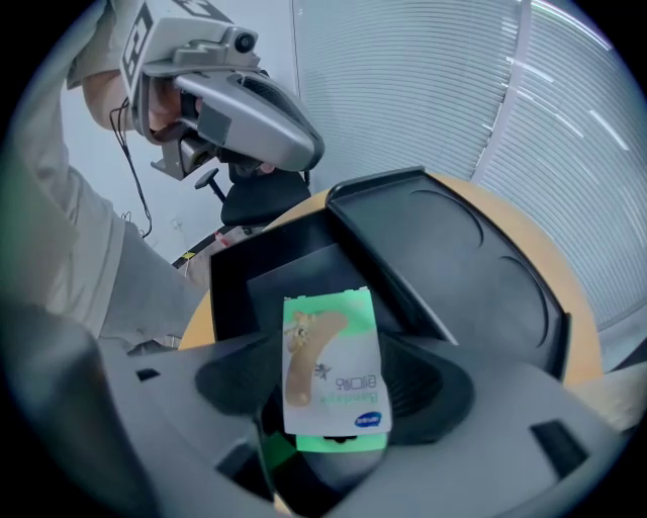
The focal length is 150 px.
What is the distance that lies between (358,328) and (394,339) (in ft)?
0.084

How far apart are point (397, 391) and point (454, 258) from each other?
10.1 centimetres

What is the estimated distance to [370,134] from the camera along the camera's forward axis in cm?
63.1

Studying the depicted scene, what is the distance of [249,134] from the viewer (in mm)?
66

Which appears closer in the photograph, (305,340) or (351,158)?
(305,340)

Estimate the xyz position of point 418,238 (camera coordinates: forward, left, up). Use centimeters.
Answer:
(11.2, -7.4, 1.6)

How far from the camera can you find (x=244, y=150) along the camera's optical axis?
0.073m

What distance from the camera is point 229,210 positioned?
2.365 feet

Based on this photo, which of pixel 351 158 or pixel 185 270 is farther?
pixel 185 270

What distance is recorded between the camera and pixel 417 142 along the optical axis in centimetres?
49.5

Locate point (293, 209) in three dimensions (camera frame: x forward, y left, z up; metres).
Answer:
(0.228, 0.050, 0.075)

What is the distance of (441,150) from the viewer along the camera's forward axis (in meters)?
0.443

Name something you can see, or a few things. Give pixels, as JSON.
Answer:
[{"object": "black open box", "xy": [268, 274]}]

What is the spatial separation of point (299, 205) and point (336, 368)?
21.9 centimetres

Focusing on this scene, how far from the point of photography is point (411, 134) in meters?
0.488

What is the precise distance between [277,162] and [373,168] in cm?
85.5

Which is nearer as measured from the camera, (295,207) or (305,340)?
(305,340)

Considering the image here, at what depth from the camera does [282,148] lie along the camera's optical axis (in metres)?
0.075
